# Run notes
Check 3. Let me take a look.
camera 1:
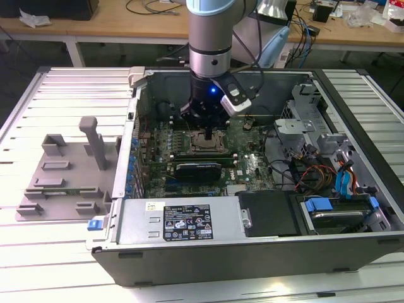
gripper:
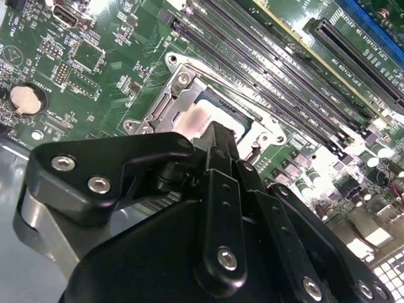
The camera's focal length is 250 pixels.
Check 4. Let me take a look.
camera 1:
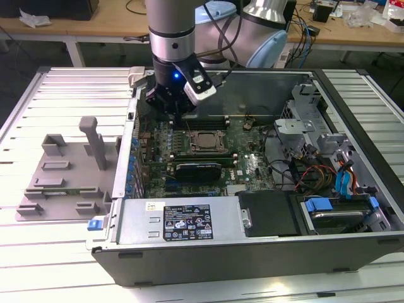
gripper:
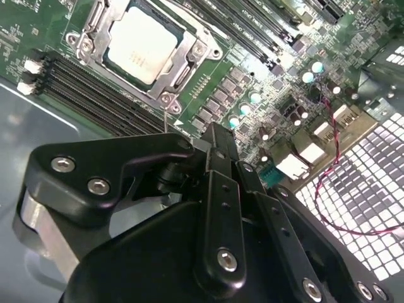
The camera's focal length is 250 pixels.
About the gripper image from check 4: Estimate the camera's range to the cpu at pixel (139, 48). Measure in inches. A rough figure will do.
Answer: 7
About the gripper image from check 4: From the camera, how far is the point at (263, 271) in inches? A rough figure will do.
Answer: 3
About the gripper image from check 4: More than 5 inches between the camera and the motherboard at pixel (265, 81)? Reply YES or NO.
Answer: YES
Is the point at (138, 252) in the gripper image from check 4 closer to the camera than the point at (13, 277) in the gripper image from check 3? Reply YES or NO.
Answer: YES
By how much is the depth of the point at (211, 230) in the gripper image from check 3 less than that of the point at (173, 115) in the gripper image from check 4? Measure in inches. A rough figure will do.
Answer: 6
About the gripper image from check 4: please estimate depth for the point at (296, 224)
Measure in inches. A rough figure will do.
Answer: 4
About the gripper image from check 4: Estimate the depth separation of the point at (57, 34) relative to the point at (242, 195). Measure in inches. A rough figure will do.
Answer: 3
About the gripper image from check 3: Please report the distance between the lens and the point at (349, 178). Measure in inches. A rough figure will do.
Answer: 8
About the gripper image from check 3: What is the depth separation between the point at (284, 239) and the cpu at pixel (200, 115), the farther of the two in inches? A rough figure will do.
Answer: 4
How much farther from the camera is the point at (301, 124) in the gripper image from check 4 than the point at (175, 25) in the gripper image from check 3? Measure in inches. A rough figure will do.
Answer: 3
